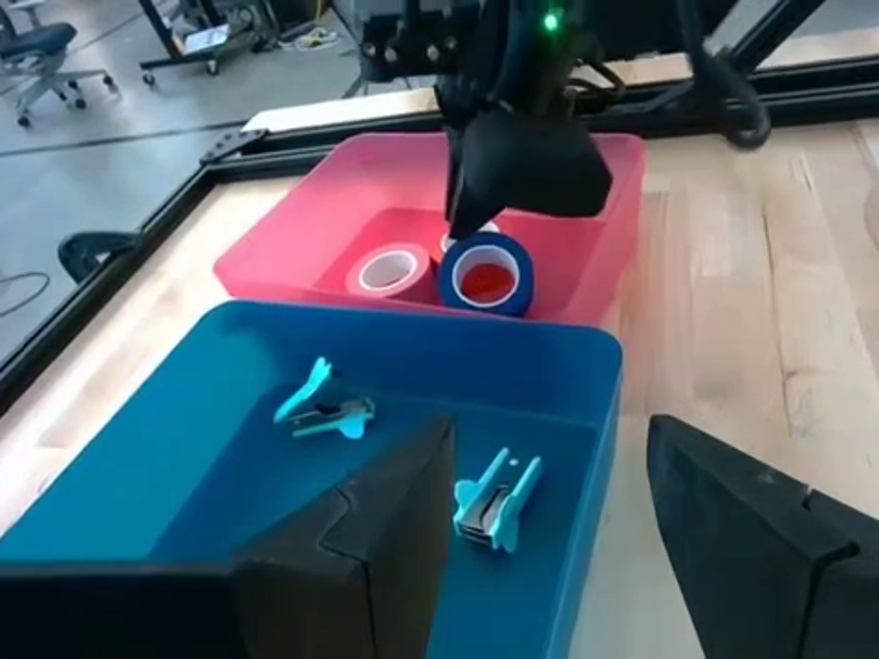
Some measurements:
[request] If the pink roll seen at 376,277 and the teal staple remover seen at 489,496 were lined up directly in front of the lens without changing how far each is from it, which would be at least partly hidden, the pink roll seen at 376,277 or the teal staple remover?
[reply] The pink roll
[request] Using a camera frame where z increases straight out from the lens, is the z value of the pink roll seen at 376,277 smaller than that of the teal staple remover?
[reply] No
